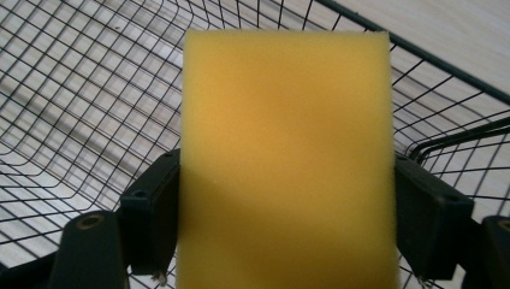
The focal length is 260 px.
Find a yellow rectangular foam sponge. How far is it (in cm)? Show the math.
Location: (288, 157)
Opposite edges: (181, 159), (393, 159)
Span in the image = 393 - 181 = 212 px
Actual span ≈ 6.6 cm
Distance = focal length * actual span / span in the image = 260 * 6.6 / 212 = 8.1 cm
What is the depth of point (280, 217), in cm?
7.7
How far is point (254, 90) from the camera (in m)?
0.080
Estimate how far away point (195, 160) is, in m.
0.079
